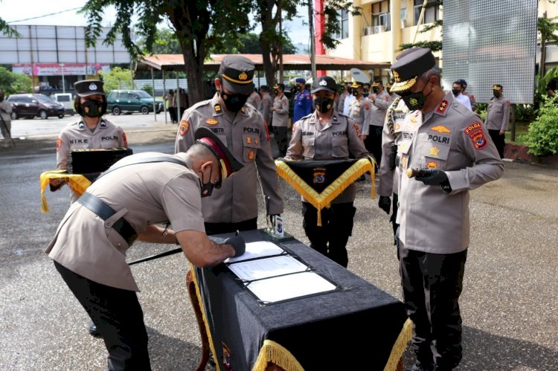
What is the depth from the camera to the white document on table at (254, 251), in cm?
322.1
